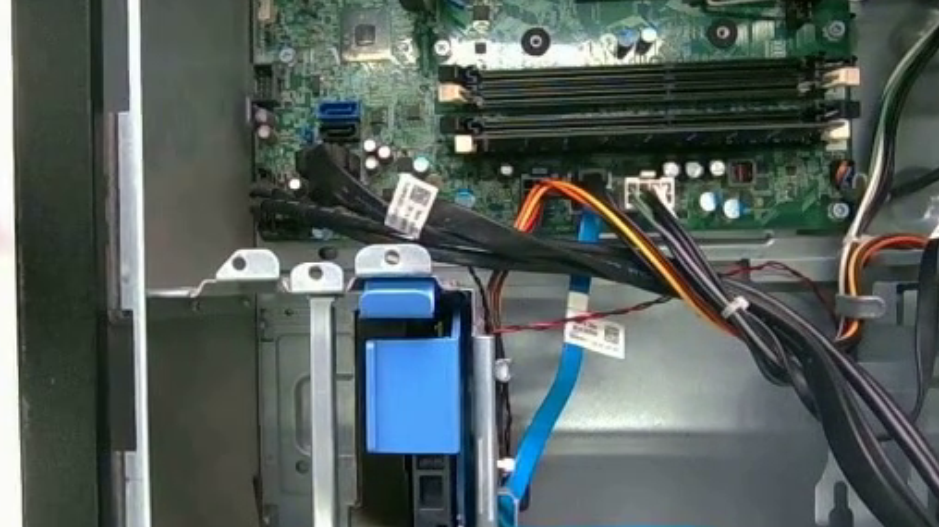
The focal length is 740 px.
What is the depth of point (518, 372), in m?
0.323
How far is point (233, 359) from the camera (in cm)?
29.2
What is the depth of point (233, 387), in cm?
29.1
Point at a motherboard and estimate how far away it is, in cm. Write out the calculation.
Position in the image: (494, 13)
Opposite edges: (254, 33), (853, 33)
Size in the image = 853 - 254 = 599 px
Physical size: about 24.6 cm
Distance from the camera = focal length * physical size / size in the image = 740 * 24.6 / 599 = 30.4 cm
